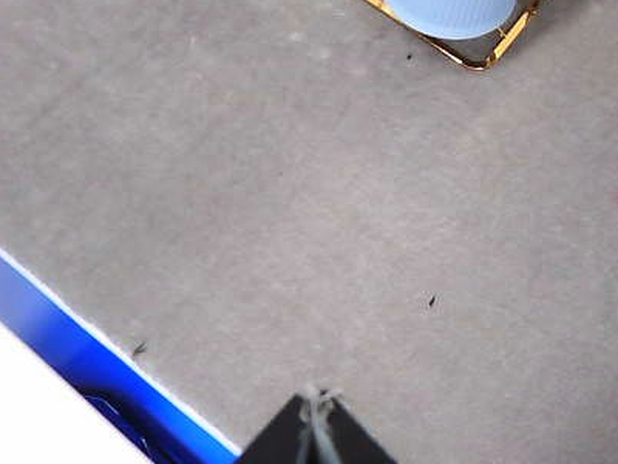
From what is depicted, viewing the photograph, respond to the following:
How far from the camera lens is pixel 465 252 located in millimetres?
397

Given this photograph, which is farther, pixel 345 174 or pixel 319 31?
pixel 319 31

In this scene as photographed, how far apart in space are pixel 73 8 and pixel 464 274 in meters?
0.30

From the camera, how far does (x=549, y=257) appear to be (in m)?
0.40

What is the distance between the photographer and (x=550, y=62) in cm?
44.9

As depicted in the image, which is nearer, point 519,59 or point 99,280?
point 99,280

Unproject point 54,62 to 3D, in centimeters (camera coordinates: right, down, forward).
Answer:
(-15.7, -10.4, 44.4)

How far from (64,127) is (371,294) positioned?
21.0 centimetres

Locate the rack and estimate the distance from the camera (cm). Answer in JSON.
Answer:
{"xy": [493, 50], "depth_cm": 44.9}

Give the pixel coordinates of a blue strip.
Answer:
(31,307)

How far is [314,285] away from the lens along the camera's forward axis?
389 mm

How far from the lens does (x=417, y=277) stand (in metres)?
0.39

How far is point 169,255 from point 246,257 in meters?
0.04

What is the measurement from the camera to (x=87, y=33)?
1.488ft

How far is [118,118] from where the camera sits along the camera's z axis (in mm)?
429

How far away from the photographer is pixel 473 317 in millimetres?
381

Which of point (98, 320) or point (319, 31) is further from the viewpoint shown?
point (319, 31)

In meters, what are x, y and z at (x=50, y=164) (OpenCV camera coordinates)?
(-0.152, -0.039, 0.415)

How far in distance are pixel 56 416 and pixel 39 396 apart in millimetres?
14
